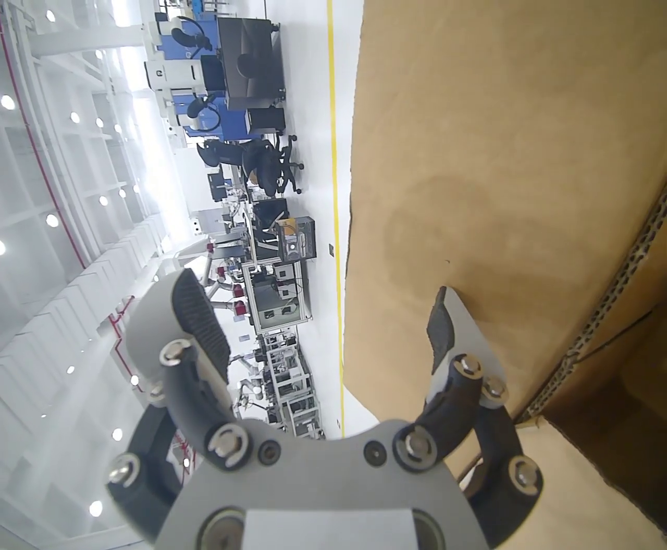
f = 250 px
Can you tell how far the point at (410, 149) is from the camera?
It's roughly 4.5 inches from the lens.
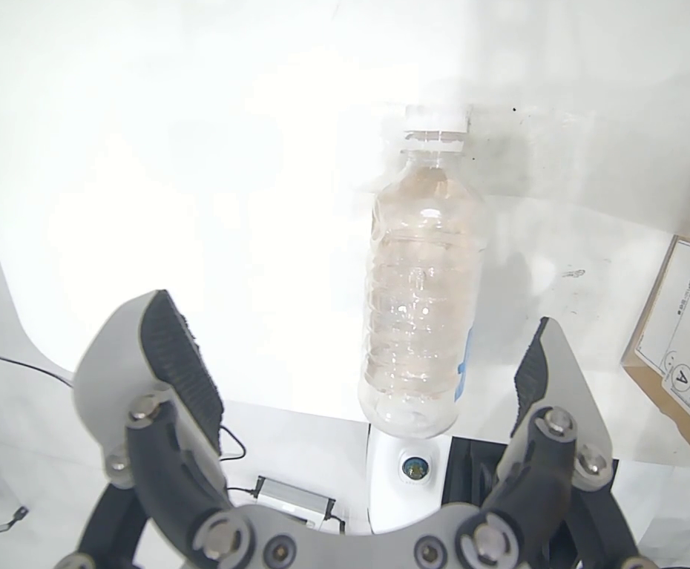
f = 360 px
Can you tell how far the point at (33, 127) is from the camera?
It's roughly 9.3 inches from the lens.
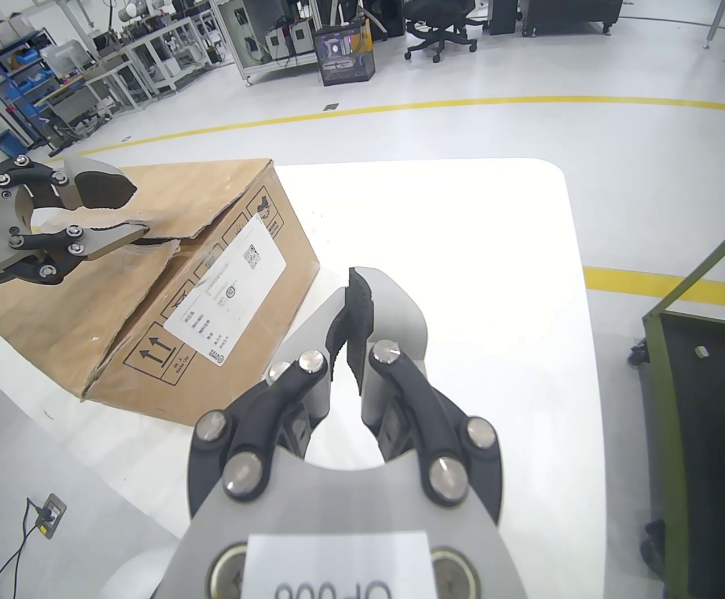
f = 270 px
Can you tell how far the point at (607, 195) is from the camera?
It's roughly 45.1 inches from the lens.
